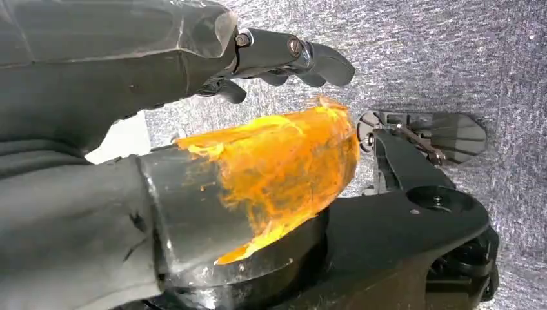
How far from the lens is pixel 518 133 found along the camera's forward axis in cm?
42.3

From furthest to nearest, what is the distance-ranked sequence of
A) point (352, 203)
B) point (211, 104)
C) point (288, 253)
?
point (211, 104) > point (352, 203) > point (288, 253)

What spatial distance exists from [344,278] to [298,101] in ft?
1.87

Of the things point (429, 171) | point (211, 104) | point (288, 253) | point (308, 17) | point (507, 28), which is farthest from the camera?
point (211, 104)

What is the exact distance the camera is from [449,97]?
0.47 m

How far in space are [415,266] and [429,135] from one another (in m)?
0.40

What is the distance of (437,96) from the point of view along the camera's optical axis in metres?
0.48

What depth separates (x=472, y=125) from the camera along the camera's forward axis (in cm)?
44.7

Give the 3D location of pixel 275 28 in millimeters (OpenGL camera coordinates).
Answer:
(-8, 303, -651)

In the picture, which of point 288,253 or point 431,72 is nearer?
point 288,253

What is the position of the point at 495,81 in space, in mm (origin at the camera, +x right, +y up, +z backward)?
(337, 117, -425)

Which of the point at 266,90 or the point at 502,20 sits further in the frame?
the point at 266,90

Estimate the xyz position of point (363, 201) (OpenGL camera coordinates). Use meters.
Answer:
(0.063, -0.033, -0.205)

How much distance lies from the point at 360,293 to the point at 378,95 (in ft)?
1.57

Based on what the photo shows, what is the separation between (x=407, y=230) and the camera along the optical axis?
0.17m

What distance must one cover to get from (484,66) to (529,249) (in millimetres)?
310

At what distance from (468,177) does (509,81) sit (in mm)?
165

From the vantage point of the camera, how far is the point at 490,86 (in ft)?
1.41

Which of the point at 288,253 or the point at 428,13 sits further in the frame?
the point at 428,13

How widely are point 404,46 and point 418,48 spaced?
2.5cm

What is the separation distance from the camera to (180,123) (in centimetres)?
101.9

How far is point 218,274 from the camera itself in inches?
4.14

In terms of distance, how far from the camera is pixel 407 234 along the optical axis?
16.5 cm
